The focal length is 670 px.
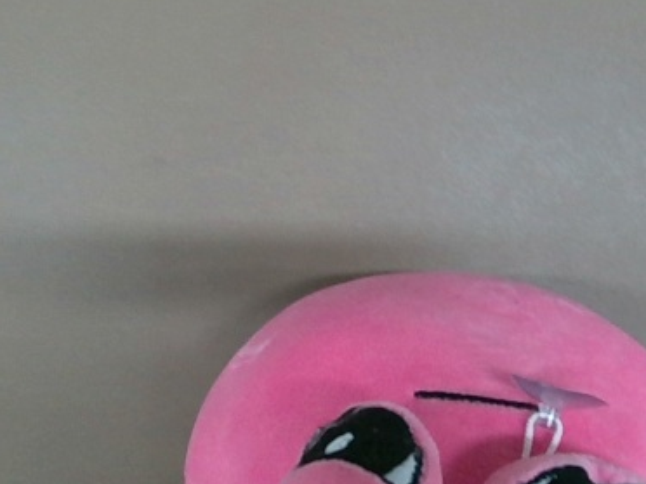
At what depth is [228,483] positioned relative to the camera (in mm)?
202

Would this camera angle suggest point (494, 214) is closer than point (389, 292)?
No

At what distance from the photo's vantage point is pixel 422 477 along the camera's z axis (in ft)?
0.440

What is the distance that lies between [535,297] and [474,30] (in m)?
0.129

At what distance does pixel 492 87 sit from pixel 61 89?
7.23 inches

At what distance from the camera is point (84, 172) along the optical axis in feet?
1.017

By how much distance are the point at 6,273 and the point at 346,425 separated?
22.1 cm

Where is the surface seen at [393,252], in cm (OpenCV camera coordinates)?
(3.1, 0.5, 29.2)

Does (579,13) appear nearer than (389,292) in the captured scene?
No

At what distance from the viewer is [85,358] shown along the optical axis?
31.4cm

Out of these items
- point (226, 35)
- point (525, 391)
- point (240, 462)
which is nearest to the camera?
point (525, 391)

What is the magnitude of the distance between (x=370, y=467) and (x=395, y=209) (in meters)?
0.168

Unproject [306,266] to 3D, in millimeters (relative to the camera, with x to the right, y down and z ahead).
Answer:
(-7, 11, 298)

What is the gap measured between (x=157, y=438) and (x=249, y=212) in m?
0.111

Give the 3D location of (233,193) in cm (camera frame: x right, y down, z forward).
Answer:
(-3.8, -2.1, 30.1)

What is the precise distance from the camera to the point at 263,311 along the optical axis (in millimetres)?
301

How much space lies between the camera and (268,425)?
0.197 meters

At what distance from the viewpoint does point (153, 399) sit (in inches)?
12.24

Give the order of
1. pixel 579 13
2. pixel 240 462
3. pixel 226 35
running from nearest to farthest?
pixel 240 462
pixel 579 13
pixel 226 35

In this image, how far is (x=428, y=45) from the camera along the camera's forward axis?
0.286m

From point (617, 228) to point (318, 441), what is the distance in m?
0.188

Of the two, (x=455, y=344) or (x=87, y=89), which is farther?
(x=87, y=89)

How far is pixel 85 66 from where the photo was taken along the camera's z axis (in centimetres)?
30.7
